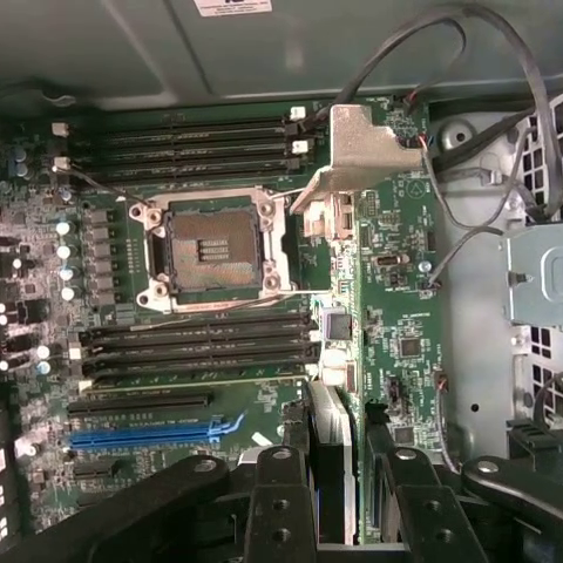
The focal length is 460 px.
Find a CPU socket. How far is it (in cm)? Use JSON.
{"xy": [214, 255], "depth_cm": 29.3}
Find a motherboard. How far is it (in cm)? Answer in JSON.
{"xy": [167, 310], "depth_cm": 29.2}
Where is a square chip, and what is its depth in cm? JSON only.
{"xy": [409, 346], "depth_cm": 30.1}
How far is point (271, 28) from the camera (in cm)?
20.7
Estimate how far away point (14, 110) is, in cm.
27.6
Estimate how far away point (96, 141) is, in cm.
28.9
